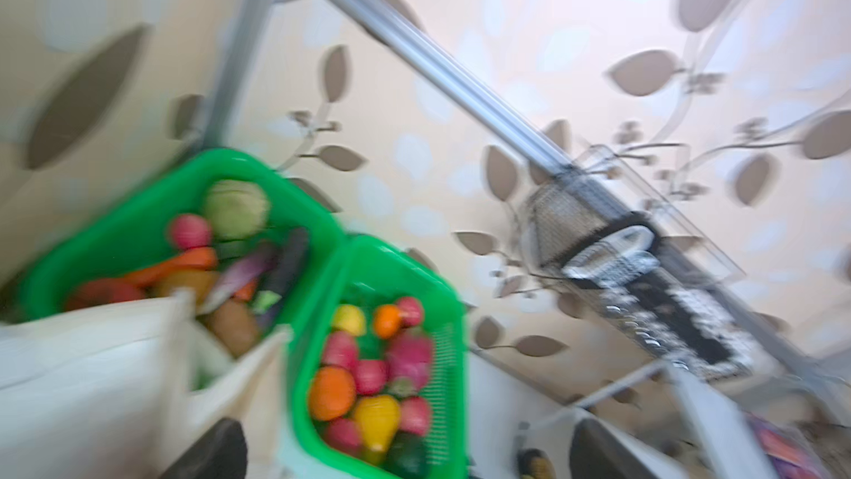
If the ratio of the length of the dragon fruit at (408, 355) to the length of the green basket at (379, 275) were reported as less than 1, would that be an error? no
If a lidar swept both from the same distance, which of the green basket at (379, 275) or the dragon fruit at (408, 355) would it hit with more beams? the green basket
